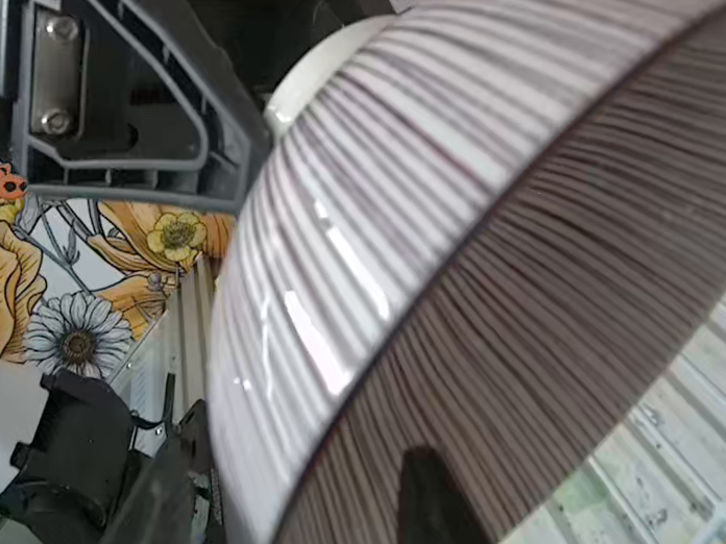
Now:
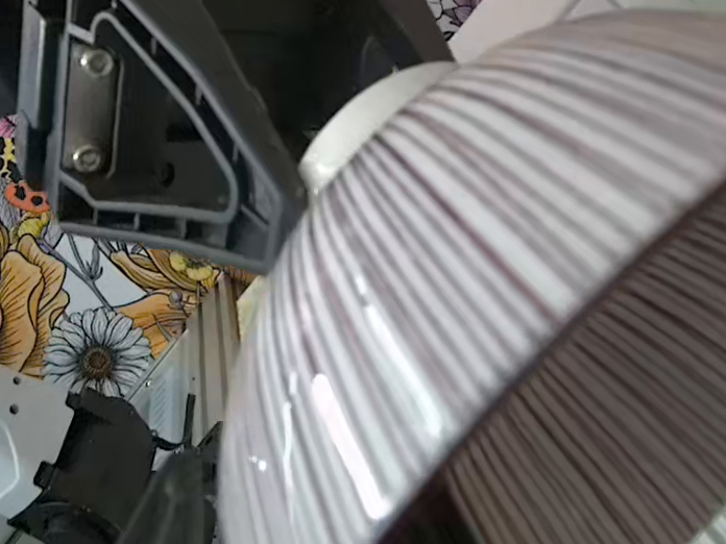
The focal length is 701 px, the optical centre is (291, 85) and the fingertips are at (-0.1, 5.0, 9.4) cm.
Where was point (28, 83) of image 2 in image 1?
out of view
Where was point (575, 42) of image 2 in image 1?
out of view
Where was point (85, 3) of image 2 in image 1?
out of view
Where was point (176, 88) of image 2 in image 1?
[144, 47]
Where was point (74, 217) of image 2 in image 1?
[44, 178]
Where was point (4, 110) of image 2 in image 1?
out of view
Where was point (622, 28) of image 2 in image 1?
out of view
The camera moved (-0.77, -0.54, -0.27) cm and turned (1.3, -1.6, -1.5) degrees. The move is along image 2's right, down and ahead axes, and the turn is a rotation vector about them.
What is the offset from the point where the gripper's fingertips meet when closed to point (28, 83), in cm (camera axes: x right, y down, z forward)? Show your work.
Same point in image 1: out of view, so can't triangulate
Depth: about 17.0 cm
Right of the camera = (x - centre x) * depth / focal length = (28 - 291) * 17.0 / 701 = -6.4 cm
Down from the camera = (y - centre y) * depth / focal length = (83 - 85) * 17.0 / 701 = 0.0 cm
From the fingertips = (right, down, depth) - fingertips = (-6.4, 0.0, 17.0) - (-0.1, 5.0, 9.4) = (-6.3, -5.0, 7.6) cm
Between the fingers? no
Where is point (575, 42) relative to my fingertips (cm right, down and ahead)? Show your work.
Same point in image 1: out of view, so can't triangulate
Depth: about 7.6 cm
Right of the camera = (x - centre x) * depth / focal length = (575 - 291) * 7.6 / 701 = 3.1 cm
Down from the camera = (y - centre y) * depth / focal length = (42 - 85) * 7.6 / 701 = -0.5 cm
From the fingertips = (right, down, depth) - fingertips = (3.1, -0.5, 7.6) - (-0.1, 5.0, 9.4) = (3.2, -5.5, -1.8) cm
Between the fingers? no
